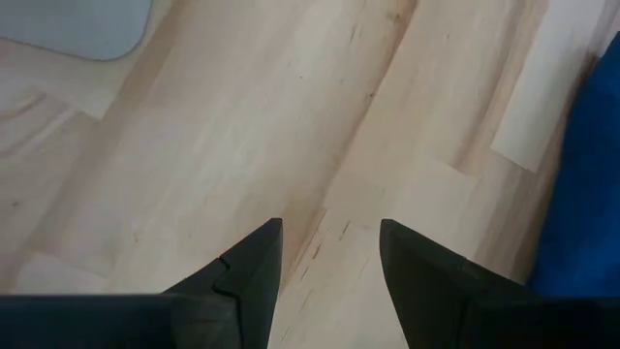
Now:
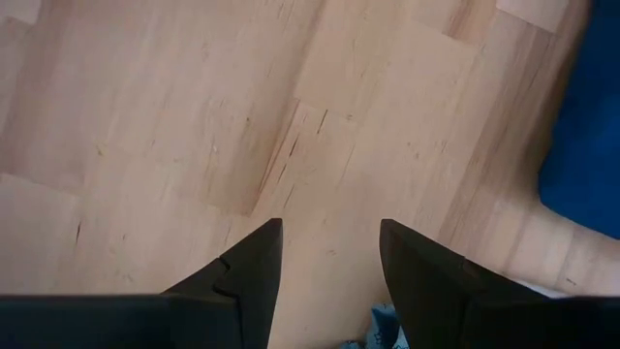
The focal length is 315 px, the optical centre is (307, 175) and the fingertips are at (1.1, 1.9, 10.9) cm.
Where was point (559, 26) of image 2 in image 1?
[538, 168]
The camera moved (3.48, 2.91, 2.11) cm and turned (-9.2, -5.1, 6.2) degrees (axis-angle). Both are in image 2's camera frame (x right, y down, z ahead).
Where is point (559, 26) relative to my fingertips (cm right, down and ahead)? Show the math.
Same point in image 1: (538, 168)
Lens distortion: small
Corrected for the turn = (538, 168) rotated by (9.2, 5.1, -6.2) degrees = (585, 85)
Shift in y = 85 − 26 = 59 px
Pixels from centre = 85 − 175 = -90 px
Depth = (focal length × move down − pixels from centre × move ahead) / shift = (315 × 2.91 − (-90) × 2.11) / 59 = (916.65 − (-189.9)) / 59 = 1106.55 / 59 = 18.8 cm
Right of the camera ≈ 15.3 cm
Down from the camera ≈ -9.0 cm
Offset = (right, down, depth) − fingertips = (15.3, -9.0, 18.8) − (1.1, 1.9, 10.9) = (14.2, -10.9, 7.9) cm
Is that point where the fingertips would close? no
